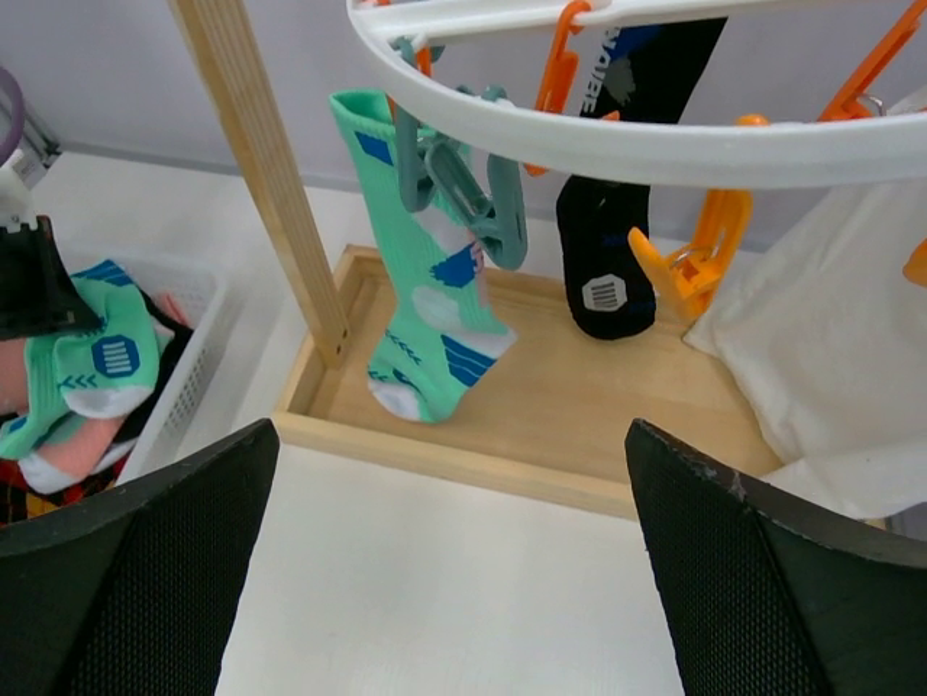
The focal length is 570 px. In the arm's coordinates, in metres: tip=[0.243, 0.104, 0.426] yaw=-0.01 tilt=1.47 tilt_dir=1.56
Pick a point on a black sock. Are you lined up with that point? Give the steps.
Black sock: pixel (648, 83)
Spot straight below the gripper: (466, 644)
Gap right in the image ≈ 0.140 m
Gap up in the image ≈ 0.325 m
Image right, in the arm's axes = (cos(yaw), sin(yaw)) = (cos(-0.01), sin(-0.01)) = (1.000, -0.010)
Image up, in the arm's axes = (-sin(yaw), cos(yaw)) = (0.010, 1.000)
Move = gap right × image right + gap up × image up = 0.140 × (1.000, -0.010) + 0.325 × (0.010, 1.000) = (0.143, 0.324) m
Target = tip + move = (0.243, 0.104) + (0.143, 0.324) = (0.386, 0.428) m
Distance to move = √(0.143² + 0.324²) = 0.354 m
Lined up (within 0.02 m)? 0.354 ≥ 0.02, so no
